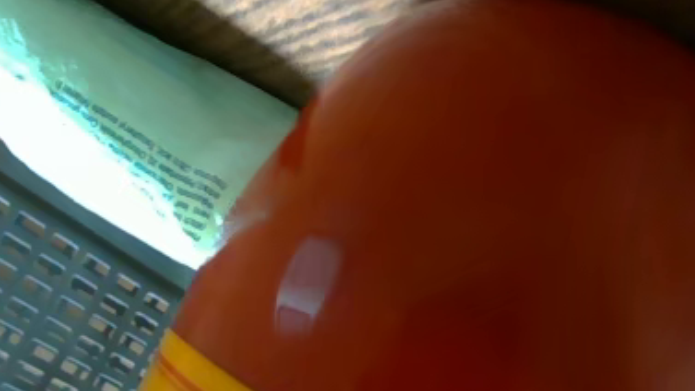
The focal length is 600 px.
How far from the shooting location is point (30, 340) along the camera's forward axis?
50.7cm

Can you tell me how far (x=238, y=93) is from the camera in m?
0.119

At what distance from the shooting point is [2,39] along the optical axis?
0.114m

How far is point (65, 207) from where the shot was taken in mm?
533

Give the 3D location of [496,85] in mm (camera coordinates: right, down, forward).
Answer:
(14, -10, 59)

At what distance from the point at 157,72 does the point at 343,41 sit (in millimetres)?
42

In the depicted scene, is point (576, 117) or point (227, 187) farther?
point (227, 187)

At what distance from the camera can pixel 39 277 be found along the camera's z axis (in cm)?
51.6

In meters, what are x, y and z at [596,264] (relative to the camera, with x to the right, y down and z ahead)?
(0.022, 0.006, 0.056)

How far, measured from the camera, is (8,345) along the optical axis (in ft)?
1.629

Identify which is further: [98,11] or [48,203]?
[48,203]

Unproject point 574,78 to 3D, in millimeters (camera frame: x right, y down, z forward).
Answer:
(21, -11, 59)

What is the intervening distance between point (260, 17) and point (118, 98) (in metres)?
0.034

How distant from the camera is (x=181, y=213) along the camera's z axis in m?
0.114

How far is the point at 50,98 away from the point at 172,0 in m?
0.031

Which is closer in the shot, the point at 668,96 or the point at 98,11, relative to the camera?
the point at 668,96

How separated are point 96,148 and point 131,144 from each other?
0.010 meters

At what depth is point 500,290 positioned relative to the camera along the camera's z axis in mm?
55

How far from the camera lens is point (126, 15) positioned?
128 millimetres

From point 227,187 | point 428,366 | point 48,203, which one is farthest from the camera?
point 48,203

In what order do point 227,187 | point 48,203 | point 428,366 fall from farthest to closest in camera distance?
point 48,203, point 227,187, point 428,366

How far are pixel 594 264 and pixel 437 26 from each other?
0.029 metres

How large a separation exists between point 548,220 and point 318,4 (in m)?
0.050
